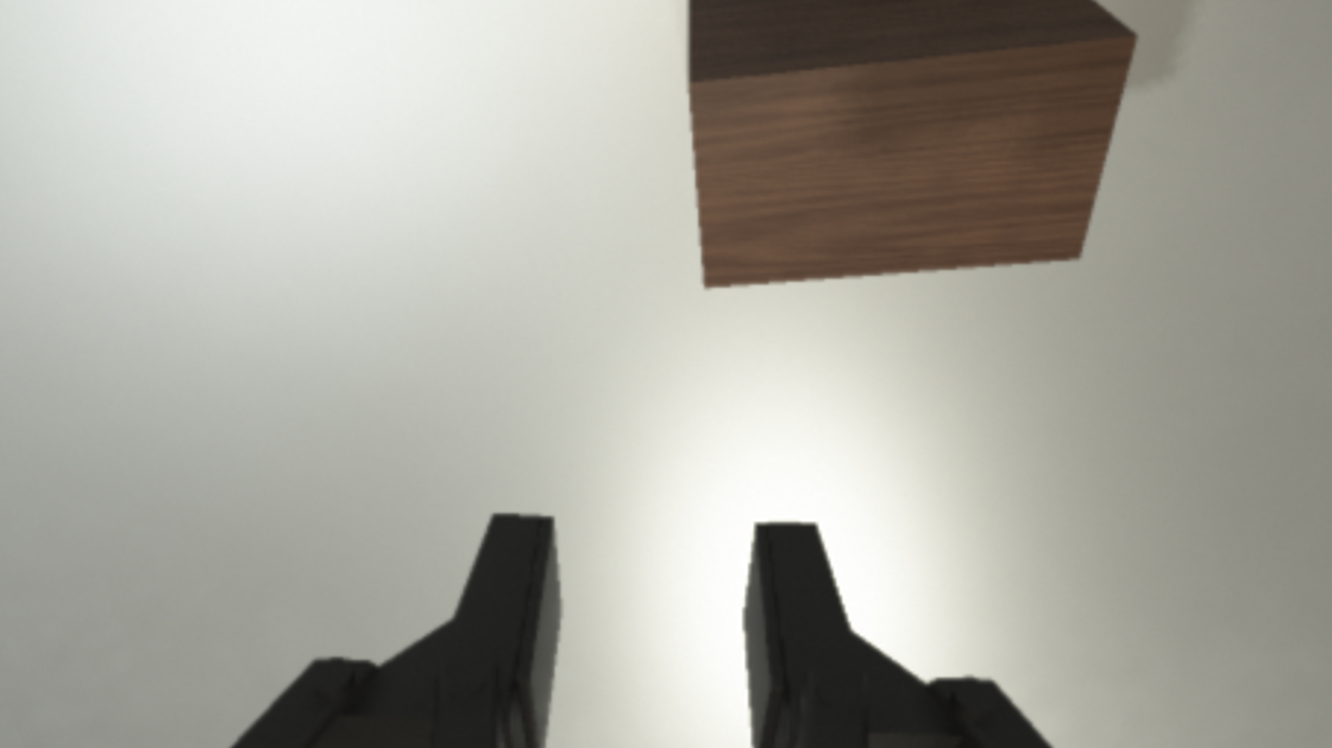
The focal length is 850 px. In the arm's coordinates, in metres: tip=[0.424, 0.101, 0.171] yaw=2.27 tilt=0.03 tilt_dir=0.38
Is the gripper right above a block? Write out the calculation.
Block: at (899, 115)
Going straight down, the gripper lands at: (670, 80)
Gap right in the image ≈ 0.053 m
Gap up in the image ≈ 0.022 m (as if seen from straight overhead; perspective puts the point's pixel below the landing spot)
Image right, in the arm's axes = (cos(yaw), sin(yaw)) = (cos(2.27), sin(2.27)) = (-0.644, 0.765)
Image up, in the arm's axes = (-sin(yaw), cos(yaw)) = (-0.765, -0.644)
Move = gap right × image right + gap up × image up = 0.053 × (-0.644, 0.765) + 0.022 × (-0.765, -0.644) = (-0.051, 0.026) m
Goal = tip + move = (0.424, 0.101) + (-0.051, 0.026) = (0.373, 0.127) m
Length of the move = √((-0.051)² + 0.026²) = 0.057 m
Lined up (within 0.02 m)? 0.057 ≥ 0.02, so no
